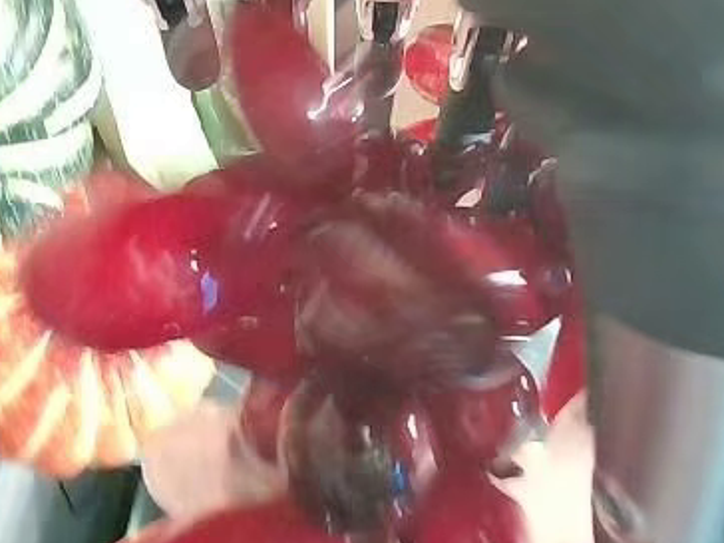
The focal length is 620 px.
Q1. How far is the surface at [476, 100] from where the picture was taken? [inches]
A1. about 4.5in

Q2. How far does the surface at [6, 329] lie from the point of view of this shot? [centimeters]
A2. about 35.4cm

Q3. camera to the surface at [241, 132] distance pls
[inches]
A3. about 5.0in

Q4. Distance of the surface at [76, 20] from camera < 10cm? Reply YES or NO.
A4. NO

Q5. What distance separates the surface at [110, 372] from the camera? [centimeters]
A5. about 37.9cm

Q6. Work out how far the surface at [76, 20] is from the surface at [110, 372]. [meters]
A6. about 0.205m

